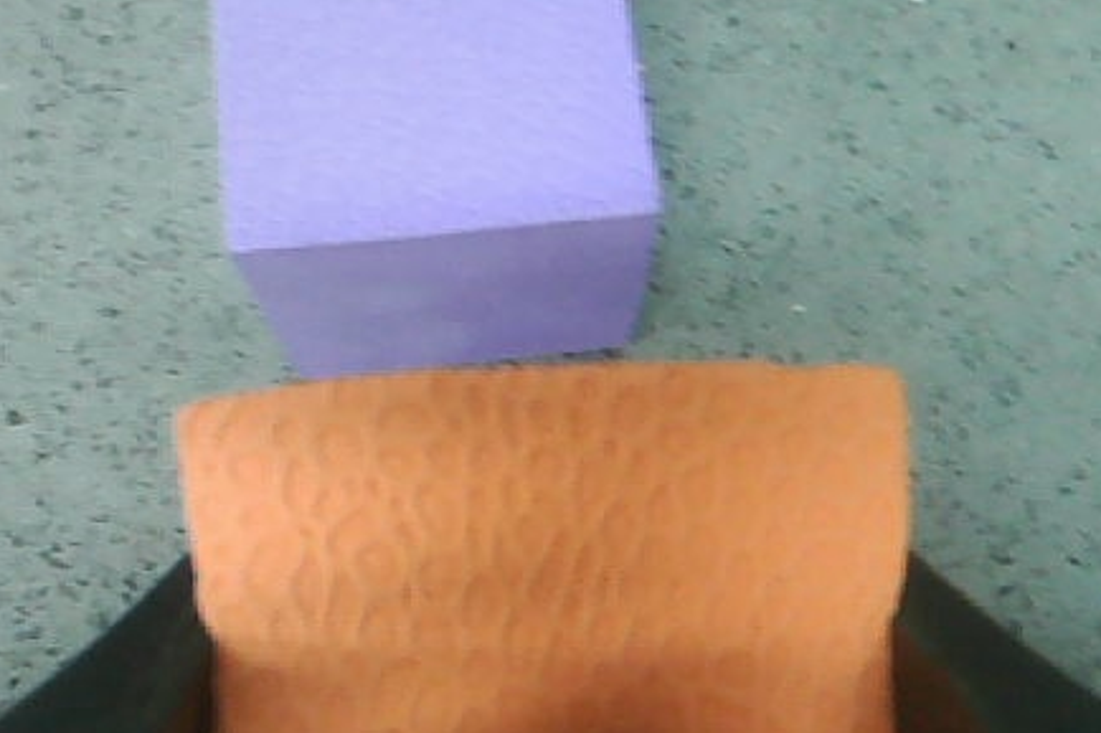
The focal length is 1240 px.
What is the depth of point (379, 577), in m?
0.10
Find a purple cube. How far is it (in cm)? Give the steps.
Location: (445, 191)
Opposite edges: (221, 132), (643, 100)
Apparent size = sqrt((643 - 221)^2 + (132 - 100)^2) = 423 px
Actual size: about 5.9 cm
Distance = focal length * actual size / apparent size = 1240 * 5.9 / 423 = 17.3 cm
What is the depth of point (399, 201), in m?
0.17
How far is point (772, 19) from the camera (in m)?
0.25
